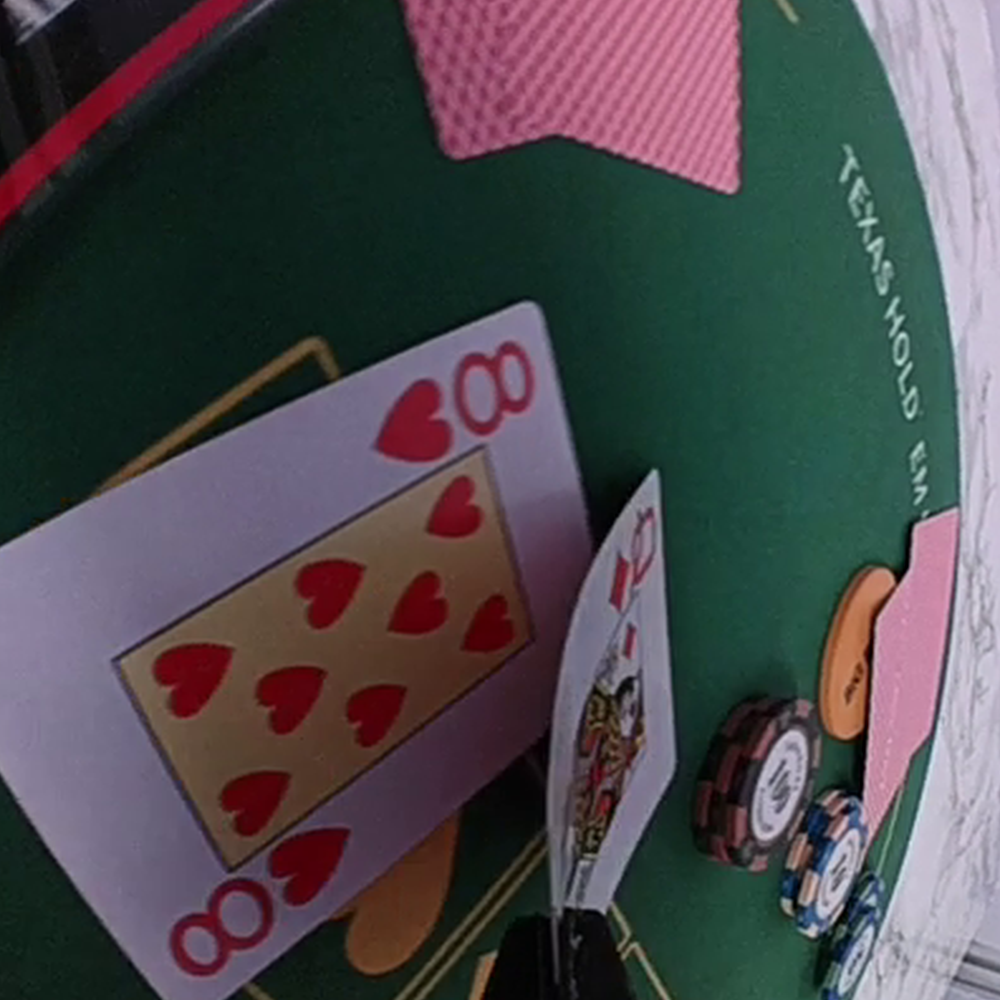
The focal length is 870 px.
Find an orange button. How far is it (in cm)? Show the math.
Position in the image: (857, 650)
Edges: (832, 737), (872, 565)
Span in the image = √((872 − 832)² + (737 − 565)²) = 177 px
Physical span ≈ 4.8 cm
Distance from the camera = focal length × physical span ÷ span in the image = 870 × 4.8 ÷ 177 = 23.6 cm
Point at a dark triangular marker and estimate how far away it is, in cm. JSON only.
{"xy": [87, 64], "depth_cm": 6.2}
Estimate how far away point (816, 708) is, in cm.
21.7
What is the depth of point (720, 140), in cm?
15.2
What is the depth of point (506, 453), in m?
0.12
